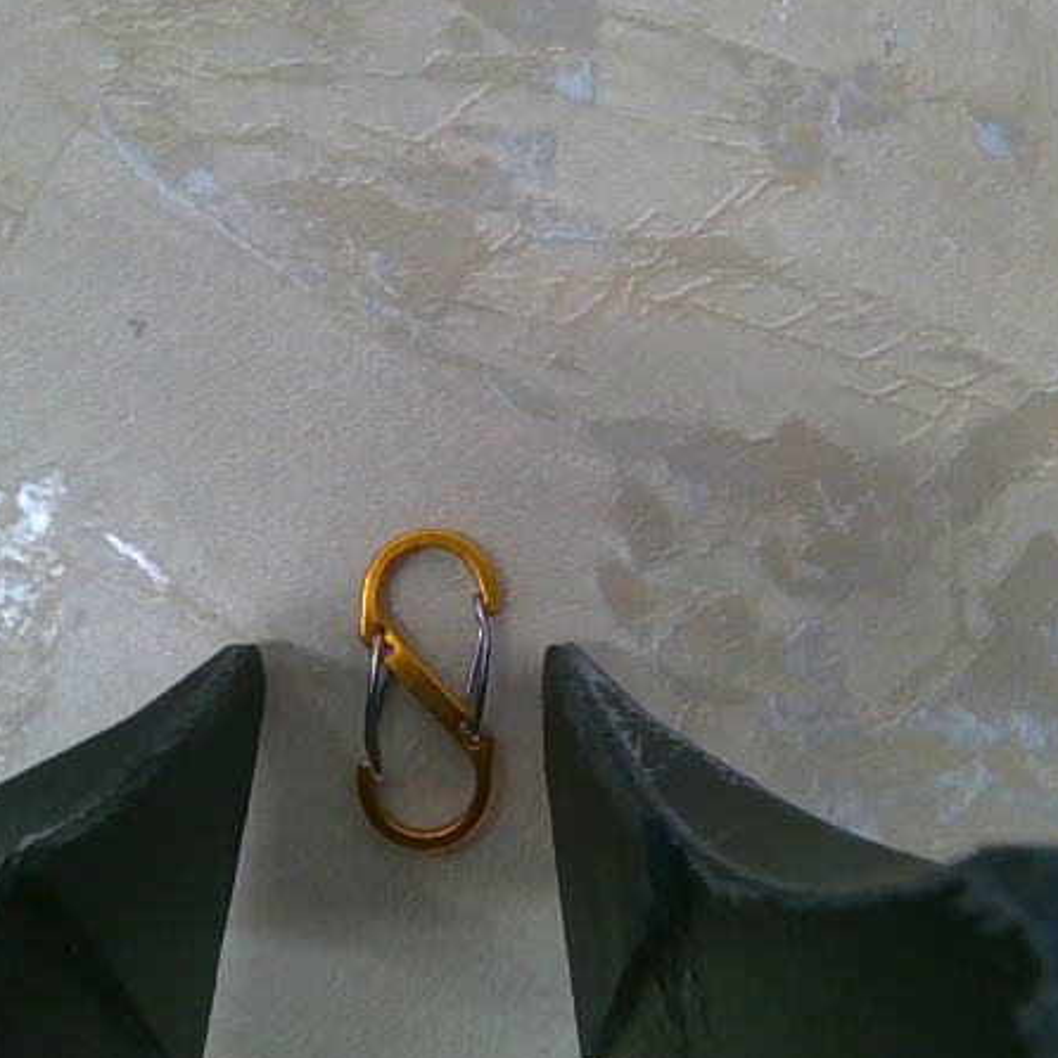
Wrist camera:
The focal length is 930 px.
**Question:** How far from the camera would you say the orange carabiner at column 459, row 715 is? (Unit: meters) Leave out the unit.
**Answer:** 0.151

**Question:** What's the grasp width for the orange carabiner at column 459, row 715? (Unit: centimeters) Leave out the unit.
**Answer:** 1.9

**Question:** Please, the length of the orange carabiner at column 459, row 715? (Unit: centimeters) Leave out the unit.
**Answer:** 5.2

